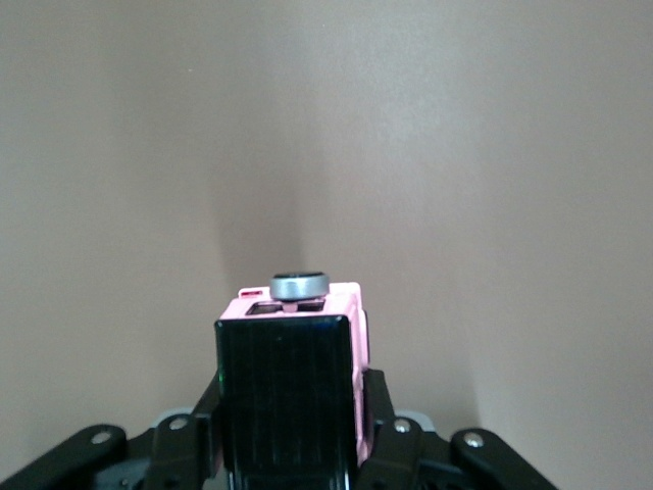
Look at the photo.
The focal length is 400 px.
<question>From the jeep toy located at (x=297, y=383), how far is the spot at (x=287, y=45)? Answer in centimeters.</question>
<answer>20.7 cm</answer>
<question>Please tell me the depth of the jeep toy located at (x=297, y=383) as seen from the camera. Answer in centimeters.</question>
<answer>12.0 cm</answer>
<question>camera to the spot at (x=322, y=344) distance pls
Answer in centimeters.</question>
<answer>12.0 cm</answer>
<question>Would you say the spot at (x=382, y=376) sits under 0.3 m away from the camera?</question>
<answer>Yes</answer>
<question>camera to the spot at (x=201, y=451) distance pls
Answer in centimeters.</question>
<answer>11.3 cm</answer>
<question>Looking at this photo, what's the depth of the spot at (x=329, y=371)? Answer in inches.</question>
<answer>4.7 in</answer>
